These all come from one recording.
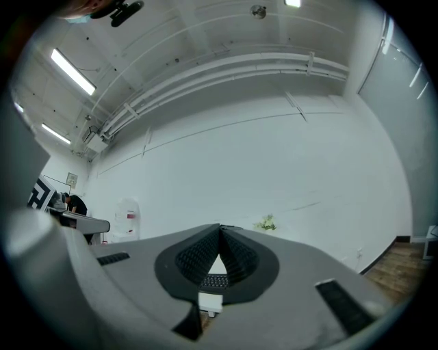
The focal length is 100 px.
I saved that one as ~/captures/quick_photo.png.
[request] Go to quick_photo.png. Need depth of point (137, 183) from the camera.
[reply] 1.42m.
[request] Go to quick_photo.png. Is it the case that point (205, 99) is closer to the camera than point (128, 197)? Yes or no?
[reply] No.
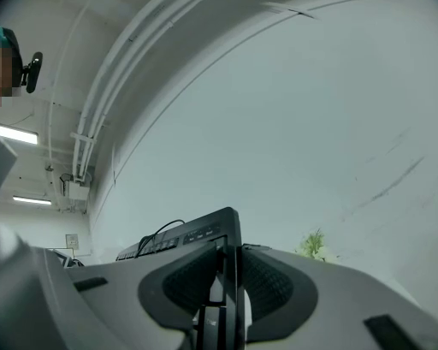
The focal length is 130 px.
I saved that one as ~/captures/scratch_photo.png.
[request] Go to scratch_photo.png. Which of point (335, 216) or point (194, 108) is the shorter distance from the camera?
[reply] Point (335, 216).
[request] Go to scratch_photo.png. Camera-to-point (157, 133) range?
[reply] 1.02m.
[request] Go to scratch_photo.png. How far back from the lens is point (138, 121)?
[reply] 1.44m.
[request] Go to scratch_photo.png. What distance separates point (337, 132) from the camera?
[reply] 0.35m.
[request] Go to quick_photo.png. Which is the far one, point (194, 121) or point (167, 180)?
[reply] Point (194, 121).
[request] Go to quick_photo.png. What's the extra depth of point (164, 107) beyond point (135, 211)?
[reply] 0.84m.
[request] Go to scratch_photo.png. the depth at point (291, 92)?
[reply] 0.46m.
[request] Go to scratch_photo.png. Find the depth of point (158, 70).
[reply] 1.48m.
